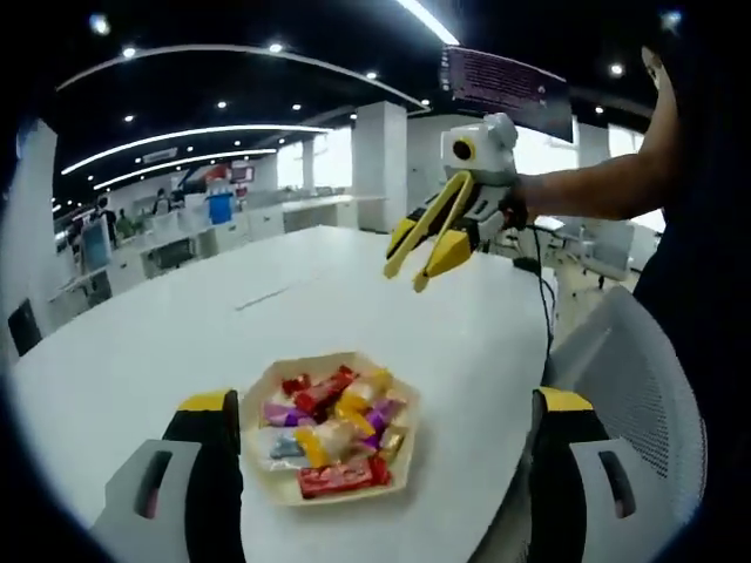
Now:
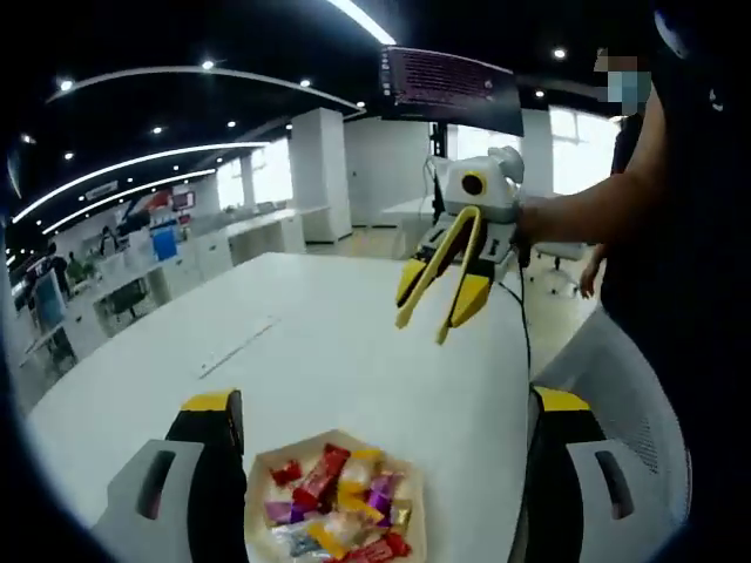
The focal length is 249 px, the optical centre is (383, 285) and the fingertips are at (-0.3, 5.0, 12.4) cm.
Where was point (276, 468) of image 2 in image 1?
[287, 378]
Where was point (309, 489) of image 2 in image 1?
[311, 394]
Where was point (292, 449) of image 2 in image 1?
[308, 363]
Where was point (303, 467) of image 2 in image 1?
[313, 381]
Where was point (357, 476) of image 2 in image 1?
[361, 392]
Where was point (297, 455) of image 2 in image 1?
[311, 370]
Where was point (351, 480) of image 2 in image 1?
[355, 394]
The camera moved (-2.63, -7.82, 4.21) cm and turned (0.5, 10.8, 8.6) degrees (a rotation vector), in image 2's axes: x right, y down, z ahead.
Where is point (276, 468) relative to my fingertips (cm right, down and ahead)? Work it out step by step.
In image 1: (287, 378)
Lens distortion: too large to triangulate
Depth by eye: about 22.4 cm
Right of the camera: about -13.2 cm
Down from the camera: about 22.6 cm
From the fingertips = (right, down, depth) - fingertips = (-13.2, 22.6, 22.4) - (-0.3, 5.0, 12.4) = (-12.9, 17.6, 10.0) cm
Would the fingertips close on that exact spot? no
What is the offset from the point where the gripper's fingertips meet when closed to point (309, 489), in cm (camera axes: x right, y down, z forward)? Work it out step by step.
In image 1: (311, 394)
Lens distortion: too large to triangulate
Depth by eye: about 18.7 cm
Right of the camera: about -7.8 cm
Down from the camera: about 21.5 cm
From the fingertips = (right, down, depth) - fingertips = (-7.8, 21.5, 18.7) - (-0.3, 5.0, 12.4) = (-7.5, 16.5, 6.3) cm
Would the fingertips close on that exact spot? no
